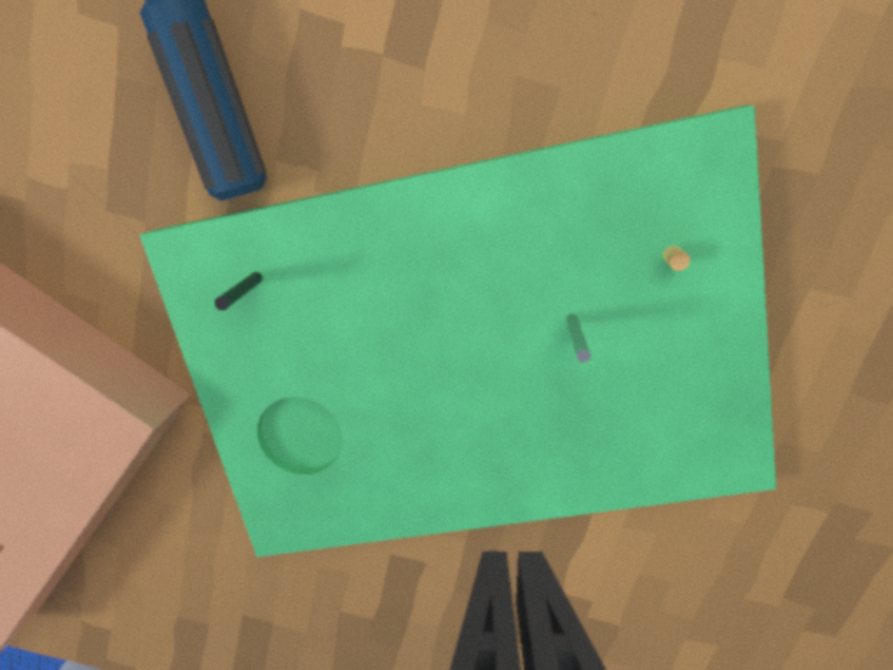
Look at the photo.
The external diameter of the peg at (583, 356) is 4mm.
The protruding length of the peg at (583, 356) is 36mm.
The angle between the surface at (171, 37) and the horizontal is 8°.
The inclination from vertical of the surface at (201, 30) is 38°.
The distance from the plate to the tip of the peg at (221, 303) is 32mm.
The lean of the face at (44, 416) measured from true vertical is 90°.
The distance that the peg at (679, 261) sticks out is 10mm.
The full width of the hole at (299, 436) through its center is 34mm.
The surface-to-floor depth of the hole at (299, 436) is 5mm.
